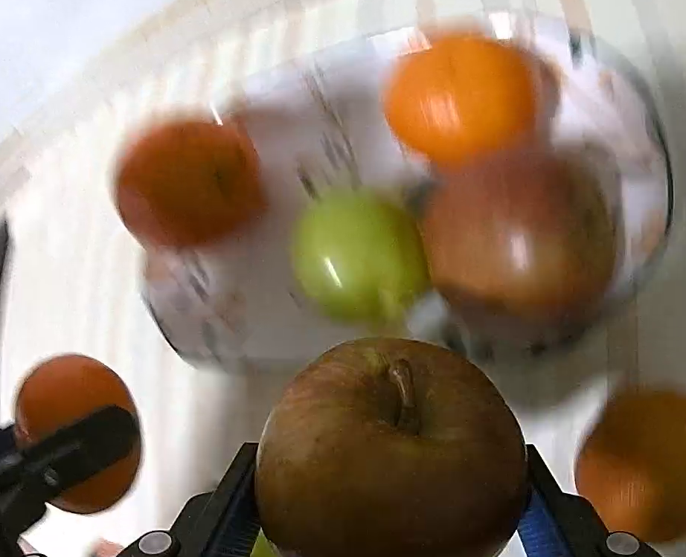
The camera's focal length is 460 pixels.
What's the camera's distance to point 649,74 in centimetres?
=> ~15.6 centimeters
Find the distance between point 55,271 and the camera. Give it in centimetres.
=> ~36.3 centimeters
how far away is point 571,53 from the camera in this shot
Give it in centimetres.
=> ~16.2 centimeters
